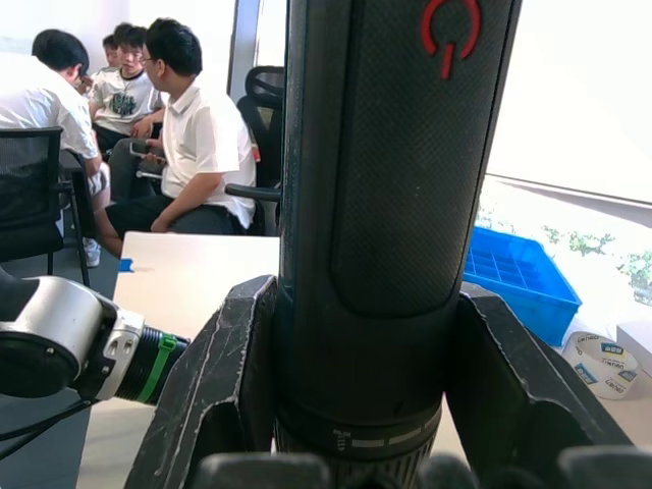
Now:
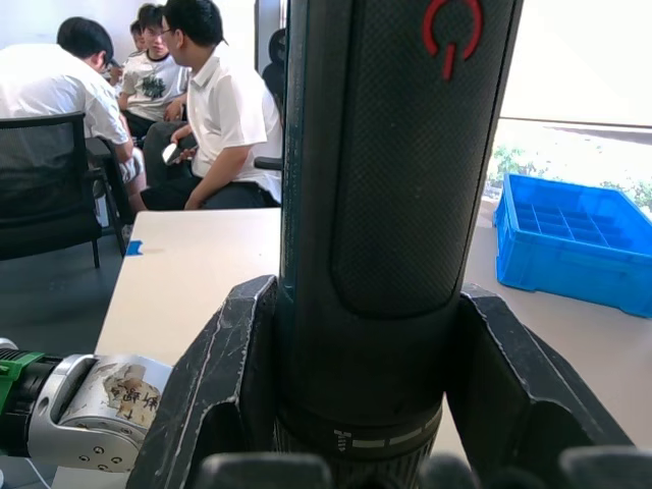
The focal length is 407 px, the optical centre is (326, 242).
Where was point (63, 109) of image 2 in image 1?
[35, 120]
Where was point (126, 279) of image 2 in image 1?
[119, 295]
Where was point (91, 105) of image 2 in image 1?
[63, 119]
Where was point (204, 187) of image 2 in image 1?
[175, 208]
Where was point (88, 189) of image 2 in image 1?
[54, 202]
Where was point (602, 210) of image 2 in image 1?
[525, 257]
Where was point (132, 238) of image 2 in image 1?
[123, 256]
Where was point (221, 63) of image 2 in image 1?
[201, 94]
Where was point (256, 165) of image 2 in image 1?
[226, 191]
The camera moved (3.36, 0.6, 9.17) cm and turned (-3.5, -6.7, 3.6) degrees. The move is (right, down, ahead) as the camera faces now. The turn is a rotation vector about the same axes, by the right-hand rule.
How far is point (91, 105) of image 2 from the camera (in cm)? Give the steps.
In image 1: (63, 119)
Lens distortion: small
Without the rotation = (63, 119) rotated by (3.5, 6.7, -3.6) degrees = (115, 115)
Parallax in x = 115 - 91 = 24 px
Pixels from centre = 115 - 326 = -211 px
Depth = (focal length * move right - pixels from centre * move ahead) / parallax = (407 * 3.36 - (-211) * 9.17) / 24 = (1367.52 - (-1934.87)) / 24 = 3302.39 / 24 = 137.6 cm
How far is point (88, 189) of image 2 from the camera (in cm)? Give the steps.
In image 1: (54, 202)
Lens distortion: small
Without the rotation = (54, 202) rotated by (3.5, 6.7, -3.6) degrees = (114, 195)
Parallax in x = 114 - 88 = 26 px
Pixels from centre = 114 - 326 = -212 px
Depth = (focal length * move right - pixels from centre * move ahead) / parallax = (407 * 3.36 - (-212) * 9.17) / 26 = (1367.52 - (-1944.04)) / 26 = 3311.56 / 26 = 127.4 cm
